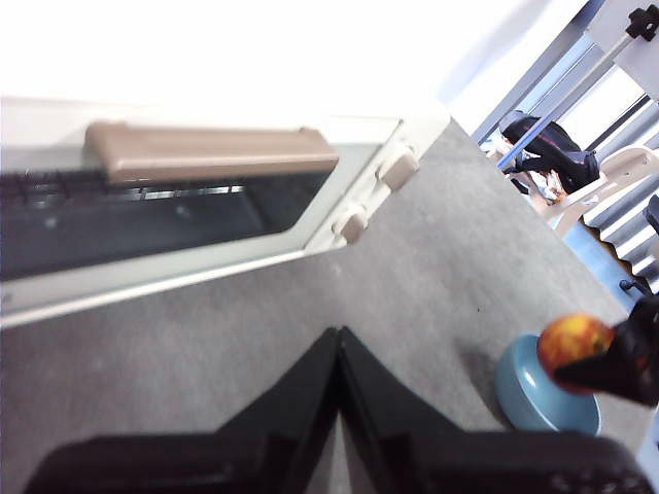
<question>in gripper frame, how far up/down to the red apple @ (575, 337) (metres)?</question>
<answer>0.161 metres down</answer>
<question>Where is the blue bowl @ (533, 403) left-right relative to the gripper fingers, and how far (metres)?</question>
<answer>0.189 metres right</answer>
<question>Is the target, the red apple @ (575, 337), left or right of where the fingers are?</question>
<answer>right</answer>
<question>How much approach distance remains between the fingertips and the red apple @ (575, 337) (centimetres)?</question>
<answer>about 26.8 centimetres</answer>
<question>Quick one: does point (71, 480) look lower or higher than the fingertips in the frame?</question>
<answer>lower</answer>
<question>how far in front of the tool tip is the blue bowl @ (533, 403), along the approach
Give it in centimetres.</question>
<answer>about 25.7 centimetres</answer>
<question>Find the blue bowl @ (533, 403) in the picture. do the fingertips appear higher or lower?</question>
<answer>higher</answer>
